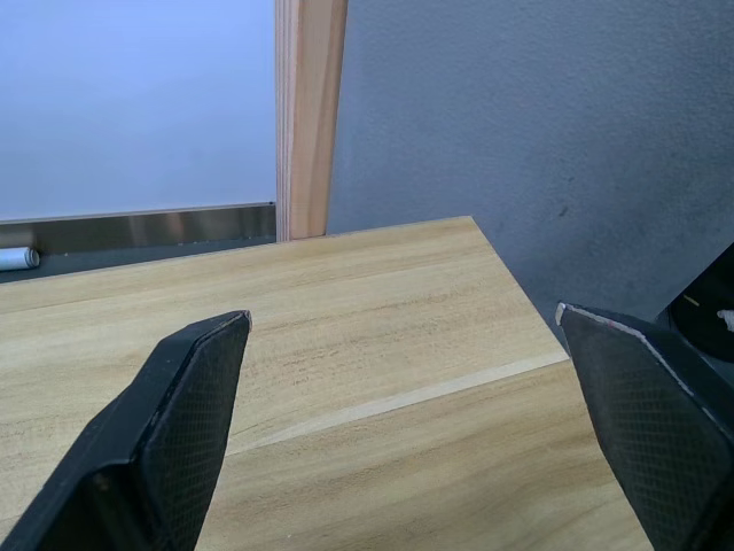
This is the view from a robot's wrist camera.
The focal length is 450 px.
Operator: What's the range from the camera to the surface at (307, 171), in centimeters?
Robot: 24.2 cm
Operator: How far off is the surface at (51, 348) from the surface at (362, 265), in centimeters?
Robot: 15.0 cm
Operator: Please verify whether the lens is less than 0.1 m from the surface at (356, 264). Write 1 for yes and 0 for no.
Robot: 0
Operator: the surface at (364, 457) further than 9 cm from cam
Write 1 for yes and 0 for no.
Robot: 1
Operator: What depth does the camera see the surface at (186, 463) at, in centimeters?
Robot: 7.0 cm
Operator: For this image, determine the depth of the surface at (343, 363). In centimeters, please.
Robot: 20.2 cm
